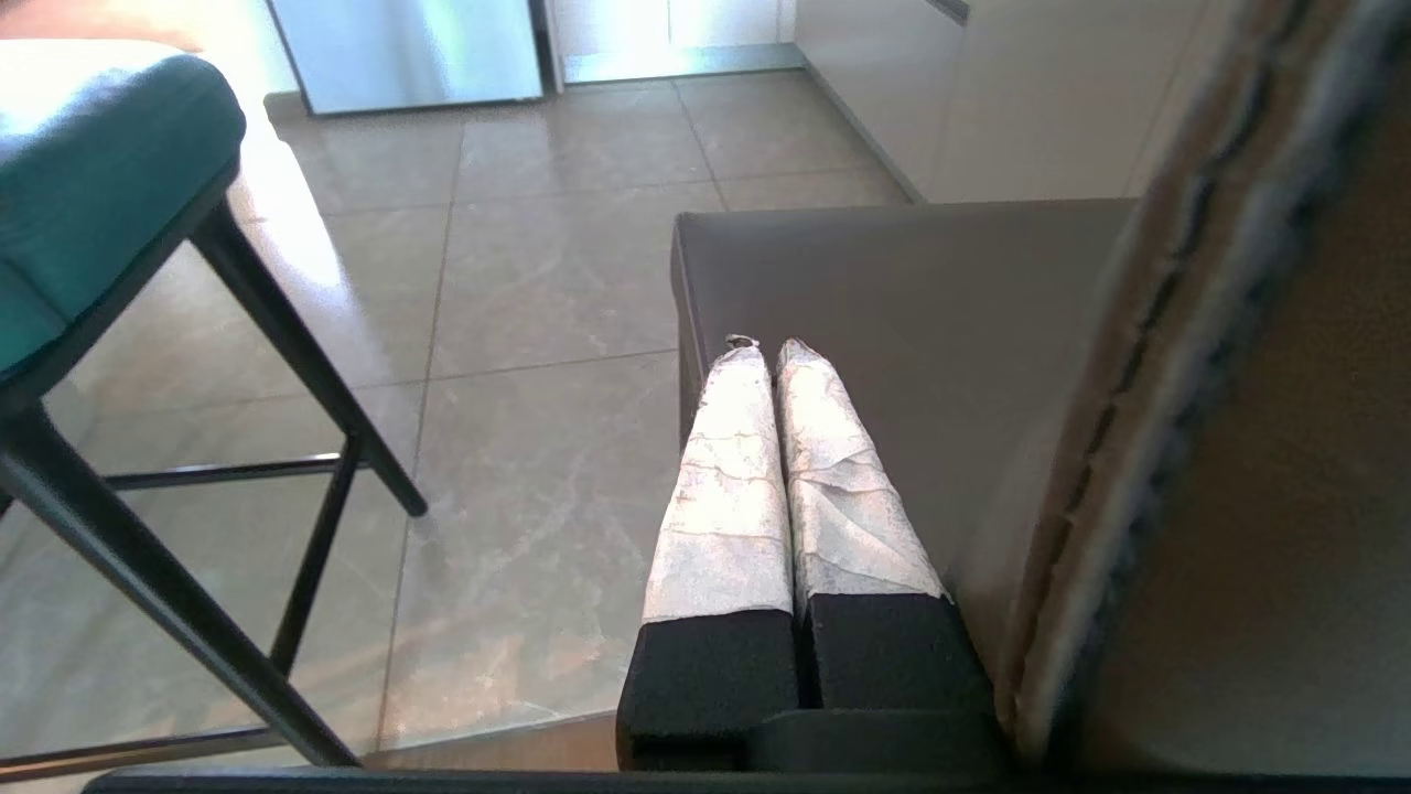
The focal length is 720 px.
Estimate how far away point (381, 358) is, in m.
1.262
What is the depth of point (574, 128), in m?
1.909
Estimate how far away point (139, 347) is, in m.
1.293
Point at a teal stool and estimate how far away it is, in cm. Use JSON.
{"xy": [119, 114], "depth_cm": 49.3}
